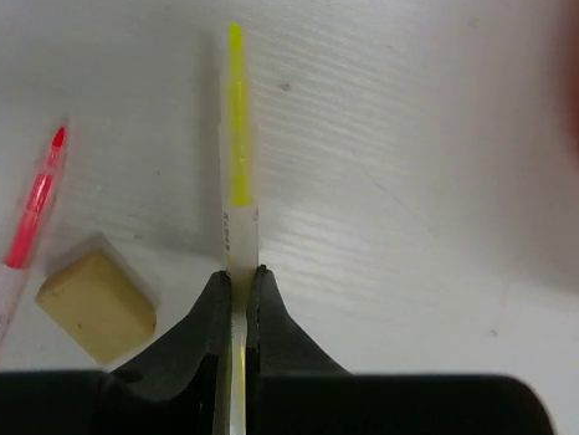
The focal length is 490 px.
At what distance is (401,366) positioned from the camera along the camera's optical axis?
0.191 m

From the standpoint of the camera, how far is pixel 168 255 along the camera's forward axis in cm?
15.6

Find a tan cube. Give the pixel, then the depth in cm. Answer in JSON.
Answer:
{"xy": [95, 298], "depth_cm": 14.7}

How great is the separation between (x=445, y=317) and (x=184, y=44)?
13.0 centimetres

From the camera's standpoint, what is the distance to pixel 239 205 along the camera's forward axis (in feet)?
0.469

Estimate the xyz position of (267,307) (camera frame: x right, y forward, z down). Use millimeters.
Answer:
(-5, 109, 20)

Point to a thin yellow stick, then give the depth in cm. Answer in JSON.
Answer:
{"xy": [234, 128], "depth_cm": 13.9}

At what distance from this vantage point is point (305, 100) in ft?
0.461

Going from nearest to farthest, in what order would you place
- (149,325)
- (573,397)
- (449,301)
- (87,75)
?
(87,75) → (149,325) → (449,301) → (573,397)

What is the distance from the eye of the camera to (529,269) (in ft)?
0.586

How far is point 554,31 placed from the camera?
14.3 cm

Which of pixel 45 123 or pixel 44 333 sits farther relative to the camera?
pixel 44 333

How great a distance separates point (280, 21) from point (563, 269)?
0.133 m

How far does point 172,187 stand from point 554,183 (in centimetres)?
12.3

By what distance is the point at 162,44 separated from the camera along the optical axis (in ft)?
0.422

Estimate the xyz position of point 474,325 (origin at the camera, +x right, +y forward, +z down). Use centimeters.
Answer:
(6.9, 18.7, 4.0)

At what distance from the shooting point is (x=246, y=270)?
0.144 metres

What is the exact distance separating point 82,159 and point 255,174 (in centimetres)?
5.0

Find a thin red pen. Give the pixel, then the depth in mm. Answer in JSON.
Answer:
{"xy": [24, 228], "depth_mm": 143}

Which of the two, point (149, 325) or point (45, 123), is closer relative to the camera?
point (45, 123)
